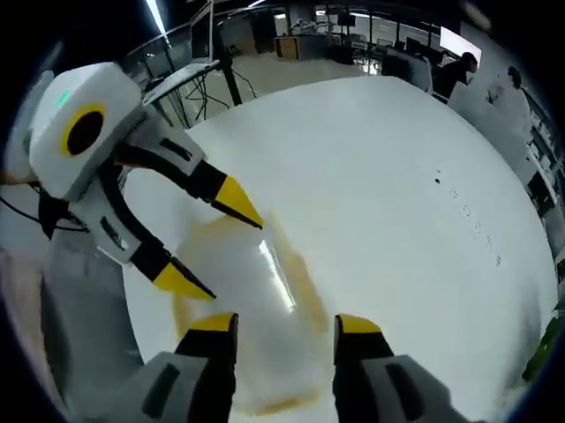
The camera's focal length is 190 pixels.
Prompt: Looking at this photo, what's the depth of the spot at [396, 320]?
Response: Roughly 16.9 cm.

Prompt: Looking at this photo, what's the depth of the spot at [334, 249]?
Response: Roughly 22.1 cm.

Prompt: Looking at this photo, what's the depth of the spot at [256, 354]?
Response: Roughly 17.3 cm.

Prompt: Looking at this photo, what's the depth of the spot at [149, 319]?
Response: Roughly 20.1 cm.

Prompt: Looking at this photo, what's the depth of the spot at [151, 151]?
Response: Roughly 9.4 cm.

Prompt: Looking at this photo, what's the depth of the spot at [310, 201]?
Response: Roughly 25.9 cm.

